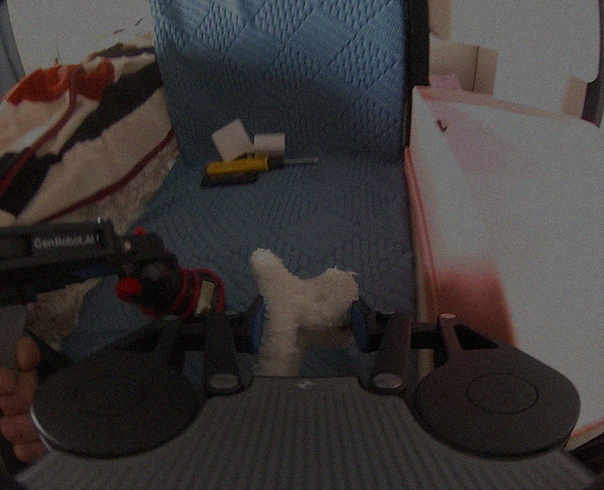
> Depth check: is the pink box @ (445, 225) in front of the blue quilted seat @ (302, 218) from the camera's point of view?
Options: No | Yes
Yes
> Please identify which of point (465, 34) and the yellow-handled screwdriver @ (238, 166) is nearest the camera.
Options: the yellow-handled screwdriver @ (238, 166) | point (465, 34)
point (465, 34)
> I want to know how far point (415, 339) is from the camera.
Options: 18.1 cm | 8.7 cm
8.7 cm
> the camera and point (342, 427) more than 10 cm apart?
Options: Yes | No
No
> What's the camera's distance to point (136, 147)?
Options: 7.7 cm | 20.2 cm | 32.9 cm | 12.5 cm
32.9 cm
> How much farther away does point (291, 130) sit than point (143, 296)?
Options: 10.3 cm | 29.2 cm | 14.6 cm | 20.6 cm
20.6 cm
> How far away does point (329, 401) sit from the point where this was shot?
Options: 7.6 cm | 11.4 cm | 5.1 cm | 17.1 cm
5.1 cm
